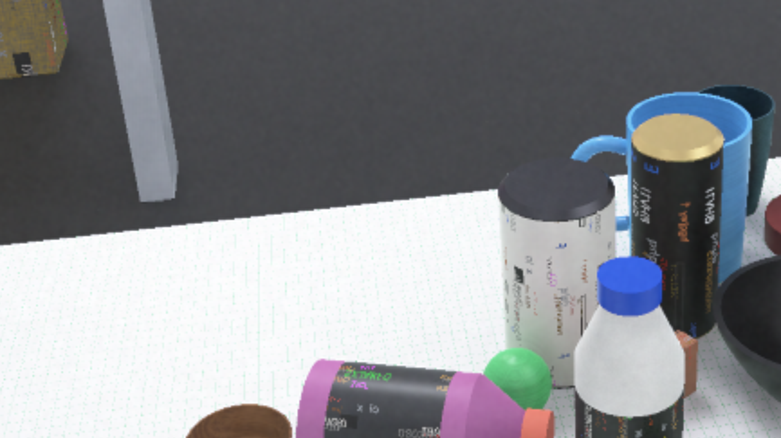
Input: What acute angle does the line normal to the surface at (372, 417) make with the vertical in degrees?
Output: 44 degrees.
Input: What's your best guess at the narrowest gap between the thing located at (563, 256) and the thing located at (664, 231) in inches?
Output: 0.8 inches.
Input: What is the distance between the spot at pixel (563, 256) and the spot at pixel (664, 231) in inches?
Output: 2.9 inches.
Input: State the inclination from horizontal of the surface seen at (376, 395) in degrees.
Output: 22 degrees.
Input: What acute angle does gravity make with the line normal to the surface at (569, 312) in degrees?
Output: 90 degrees.
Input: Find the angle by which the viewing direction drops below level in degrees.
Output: 31 degrees.
